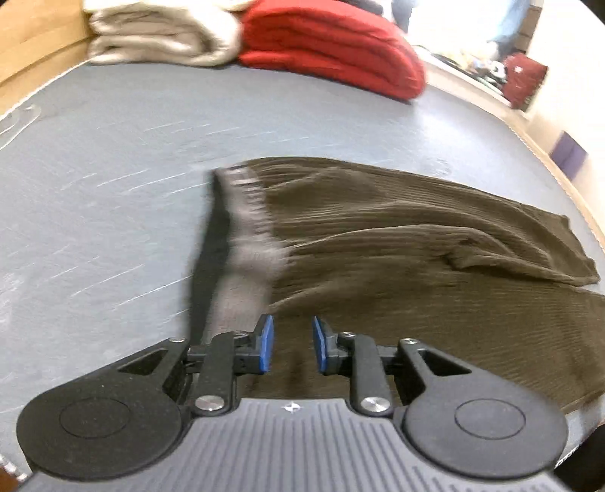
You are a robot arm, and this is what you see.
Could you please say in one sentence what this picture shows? A gripper with two dark fingers is held in front of a brown piece of fabric lying on a wide grey surface, with folded bedding-like bundles behind it.
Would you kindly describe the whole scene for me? A brown cloth item is spread out with some creases on a broad grey surface, and a gripper is in the foreground. Thick folded bundles, one cream and one red, sit towards the back. Bright light comes in at the upper right, where some assorted items rest along a ledge.
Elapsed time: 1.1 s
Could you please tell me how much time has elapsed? The elapsed time is 1.1 s.
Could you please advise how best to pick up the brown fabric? Gently pinch a raised edge.
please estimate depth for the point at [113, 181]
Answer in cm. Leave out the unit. 32.5
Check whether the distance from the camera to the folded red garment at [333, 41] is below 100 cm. yes
